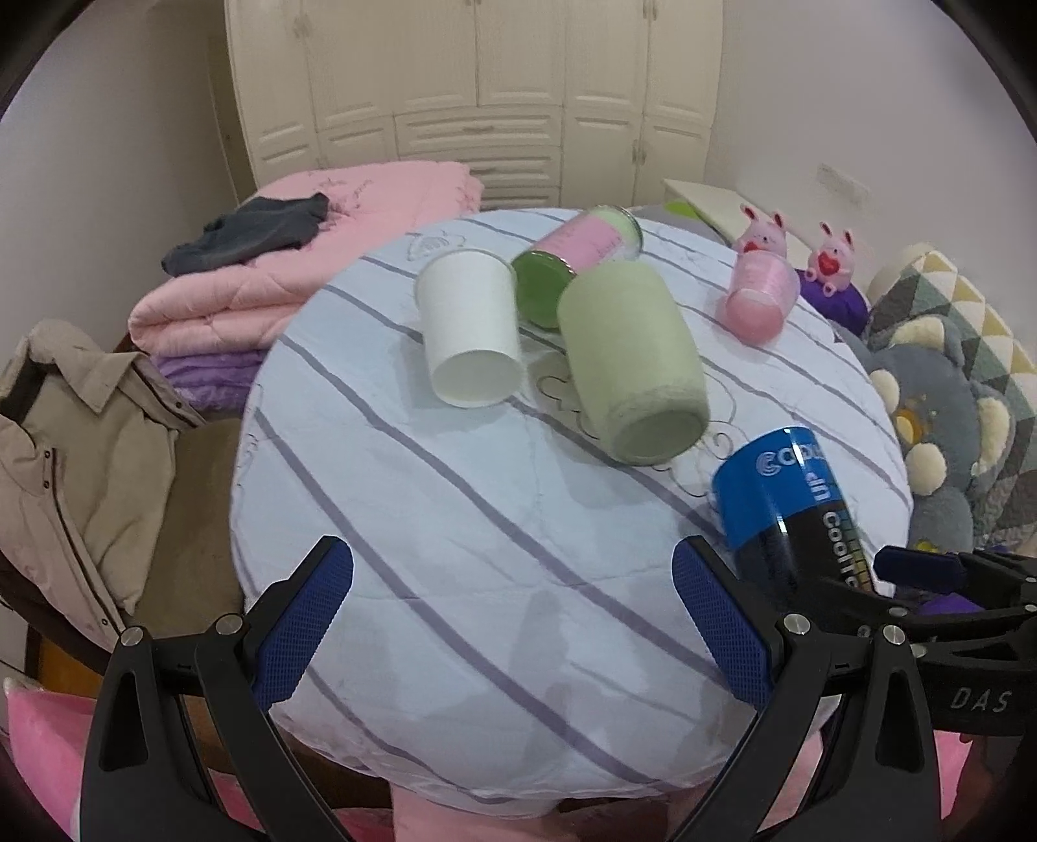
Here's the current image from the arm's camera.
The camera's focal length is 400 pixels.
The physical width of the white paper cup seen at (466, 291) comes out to 5cm.
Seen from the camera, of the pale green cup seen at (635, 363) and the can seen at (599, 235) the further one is the can.
